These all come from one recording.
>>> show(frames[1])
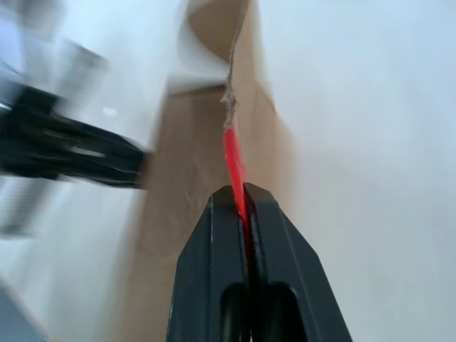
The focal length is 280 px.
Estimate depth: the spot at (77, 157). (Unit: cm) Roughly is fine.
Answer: 16 cm.
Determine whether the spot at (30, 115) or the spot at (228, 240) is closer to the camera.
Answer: The spot at (228, 240).
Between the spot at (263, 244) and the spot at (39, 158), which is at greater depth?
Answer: The spot at (39, 158).
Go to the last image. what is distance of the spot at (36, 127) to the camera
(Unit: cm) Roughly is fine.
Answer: 15 cm.
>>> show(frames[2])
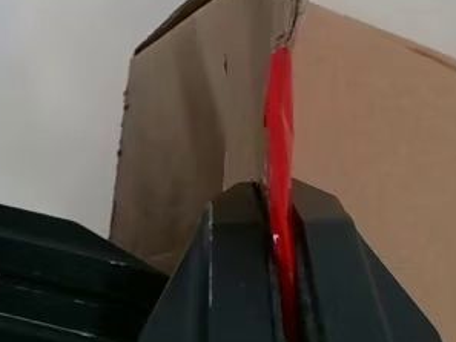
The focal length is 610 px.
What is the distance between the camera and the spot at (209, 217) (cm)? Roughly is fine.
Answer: 7 cm.
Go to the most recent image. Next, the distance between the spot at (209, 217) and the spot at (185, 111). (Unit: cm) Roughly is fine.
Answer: 8 cm.
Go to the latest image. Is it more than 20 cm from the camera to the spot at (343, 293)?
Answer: Nope.
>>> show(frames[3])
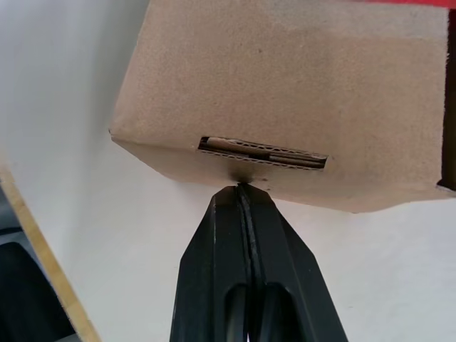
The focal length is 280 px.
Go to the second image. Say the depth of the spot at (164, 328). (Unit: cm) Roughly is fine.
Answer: 6 cm.
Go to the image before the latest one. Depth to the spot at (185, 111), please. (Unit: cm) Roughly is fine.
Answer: 16 cm.
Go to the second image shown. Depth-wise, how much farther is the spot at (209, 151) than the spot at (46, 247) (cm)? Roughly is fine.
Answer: 2 cm.
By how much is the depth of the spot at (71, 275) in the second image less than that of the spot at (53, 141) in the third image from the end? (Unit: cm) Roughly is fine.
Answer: 4 cm.
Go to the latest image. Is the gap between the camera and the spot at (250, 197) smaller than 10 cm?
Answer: Yep.
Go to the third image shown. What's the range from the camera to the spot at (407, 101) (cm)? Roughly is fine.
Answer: 7 cm.
